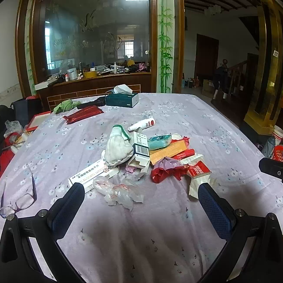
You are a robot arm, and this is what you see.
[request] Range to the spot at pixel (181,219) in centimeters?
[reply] Roughly 20.4 centimetres.
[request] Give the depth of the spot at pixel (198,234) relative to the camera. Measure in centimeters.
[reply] Depth: 17.5 centimetres.
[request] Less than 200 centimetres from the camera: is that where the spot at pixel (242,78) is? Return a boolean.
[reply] False
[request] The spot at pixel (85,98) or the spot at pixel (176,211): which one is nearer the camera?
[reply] Pretty sure it's the spot at pixel (176,211).
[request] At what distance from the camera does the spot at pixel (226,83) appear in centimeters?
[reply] Its depth is about 257.6 centimetres.
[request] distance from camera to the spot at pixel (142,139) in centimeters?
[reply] Looks like 31.0 centimetres.
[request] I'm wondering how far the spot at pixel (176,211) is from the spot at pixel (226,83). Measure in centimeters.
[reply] 346.2 centimetres
